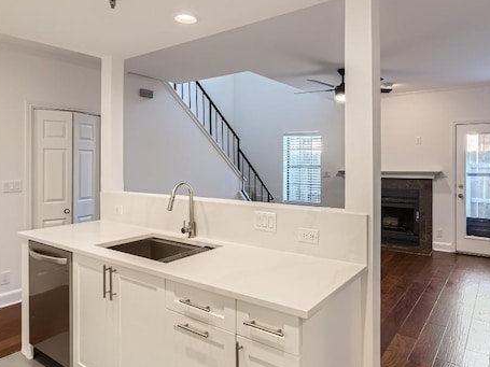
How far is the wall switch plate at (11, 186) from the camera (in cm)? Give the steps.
Edges: (1, 186), (21, 186)
Real span: about 19.8 cm
Span in the image = 21 - 1 = 20 px
Focal length: about 350 px
Distance = focal length * real span / span in the image = 350 * 19.8 / 20 = 346.5 cm
